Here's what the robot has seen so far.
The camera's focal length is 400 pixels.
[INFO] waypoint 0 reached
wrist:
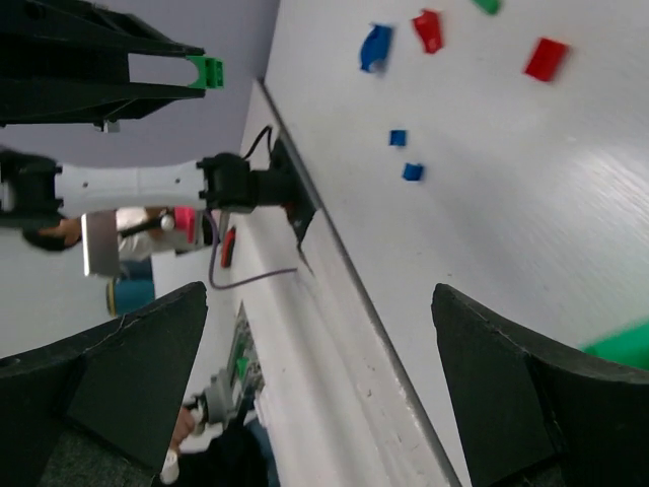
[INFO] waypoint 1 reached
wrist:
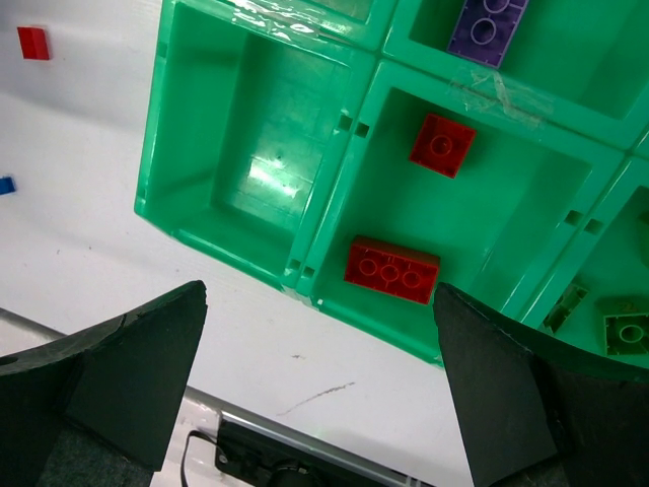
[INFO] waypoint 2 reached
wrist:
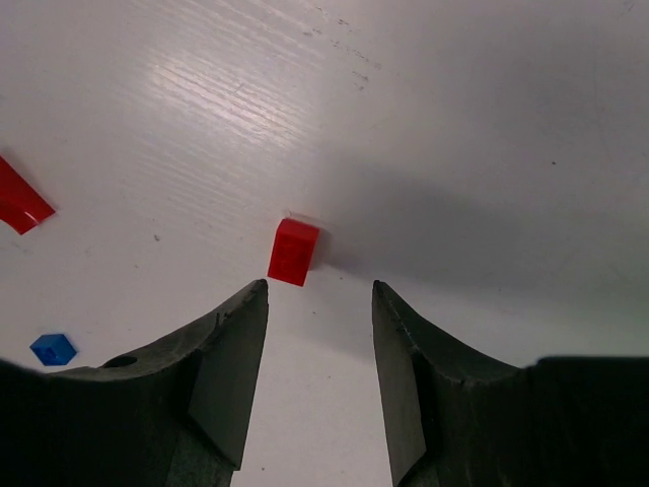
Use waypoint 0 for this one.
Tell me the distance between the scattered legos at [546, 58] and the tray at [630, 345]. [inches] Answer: Somewhere around 7.4 in.
